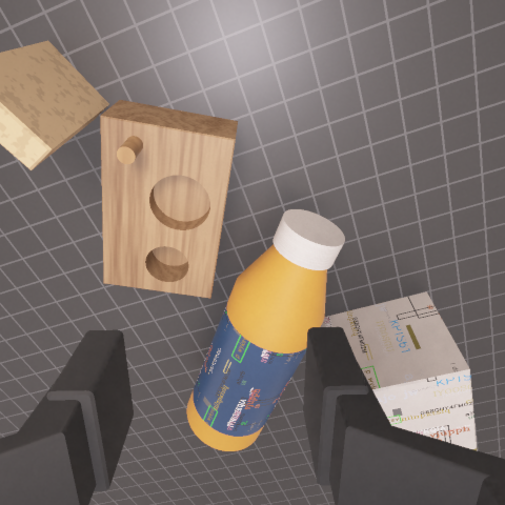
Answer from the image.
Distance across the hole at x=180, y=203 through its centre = 2.6 centimeters
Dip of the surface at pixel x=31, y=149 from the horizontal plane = 0°
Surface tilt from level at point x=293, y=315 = 22°
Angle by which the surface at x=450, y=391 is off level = 0°
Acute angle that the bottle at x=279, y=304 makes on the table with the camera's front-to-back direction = 18°
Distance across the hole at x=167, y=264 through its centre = 2.0 centimeters
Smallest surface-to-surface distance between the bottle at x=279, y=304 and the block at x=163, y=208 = 0.9 centimeters
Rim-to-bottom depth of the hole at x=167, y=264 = 1.4 centimeters
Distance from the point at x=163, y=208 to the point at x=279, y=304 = 6.8 centimeters
